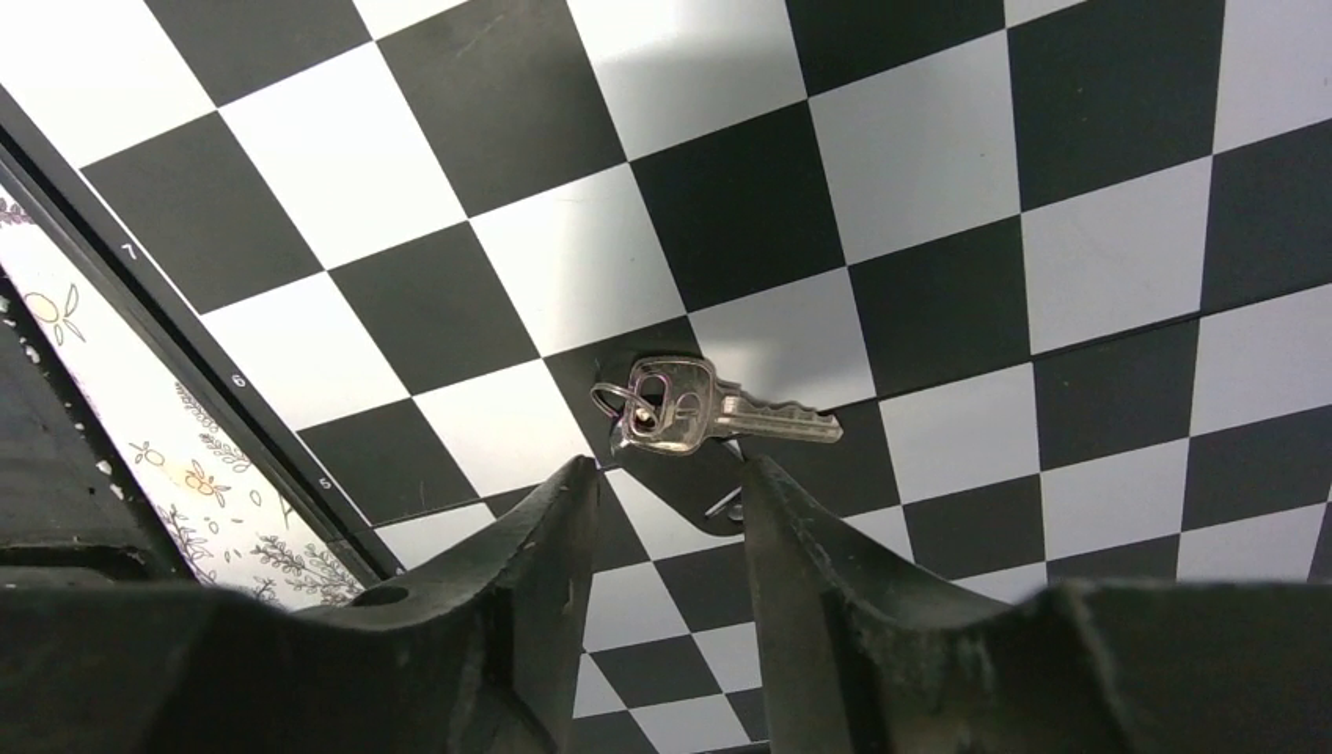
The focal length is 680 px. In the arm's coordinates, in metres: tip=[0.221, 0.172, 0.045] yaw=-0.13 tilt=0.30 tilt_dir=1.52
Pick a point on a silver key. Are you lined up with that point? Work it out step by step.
Silver key: pixel (709, 409)
Going straight down, the gripper lands at: (670, 432)
Gap right in the image ≈ 0.010 m
Gap up in the image ≈ 0.004 m
Image right, in the arm's axes = (cos(yaw), sin(yaw)) = (cos(-0.13), sin(-0.13)) = (0.992, -0.130)
Image up, in the arm's axes = (-sin(yaw), cos(yaw)) = (0.130, 0.992)
Move = gap right * image right + gap up * image up = 0.010 * (0.992, -0.130) + 0.004 * (0.130, 0.992) = (0.010, 0.003) m
Goal = tip + move = (0.221, 0.172) + (0.010, 0.003) = (0.231, 0.175) m
Distance to move = sqrt(0.010^2 + 0.003^2) = 0.010 m
Lined up (within 0.02 m)? 0.010 < 0.02, so yes
